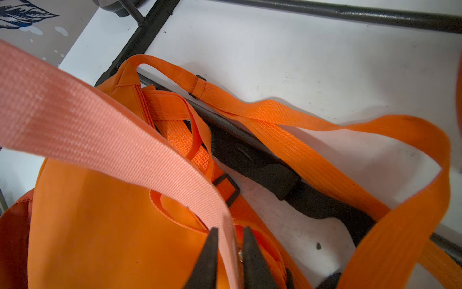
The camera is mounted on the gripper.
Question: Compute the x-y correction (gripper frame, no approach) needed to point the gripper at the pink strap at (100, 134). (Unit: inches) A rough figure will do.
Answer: It's 3 inches to the left and 2 inches up in the gripper's frame.

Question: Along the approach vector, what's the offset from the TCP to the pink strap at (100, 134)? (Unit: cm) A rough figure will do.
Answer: It's 2 centimetres.

